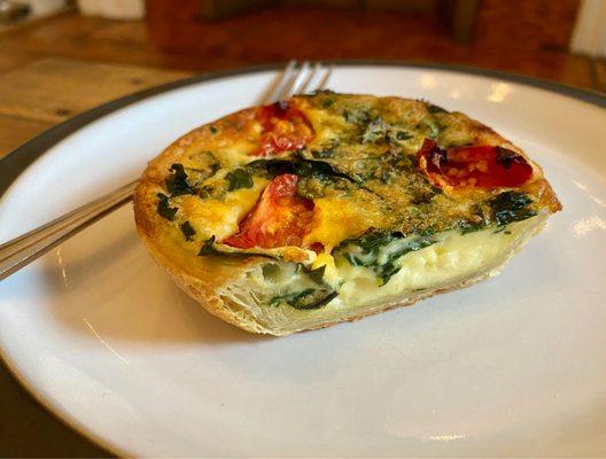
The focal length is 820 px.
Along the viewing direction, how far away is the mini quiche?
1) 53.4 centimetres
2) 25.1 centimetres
2
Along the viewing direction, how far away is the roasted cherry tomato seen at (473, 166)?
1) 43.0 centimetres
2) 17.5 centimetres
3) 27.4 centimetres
3
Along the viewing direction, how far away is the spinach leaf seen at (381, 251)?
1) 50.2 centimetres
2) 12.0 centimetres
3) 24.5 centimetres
3
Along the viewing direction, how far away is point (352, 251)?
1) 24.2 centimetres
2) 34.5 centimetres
1
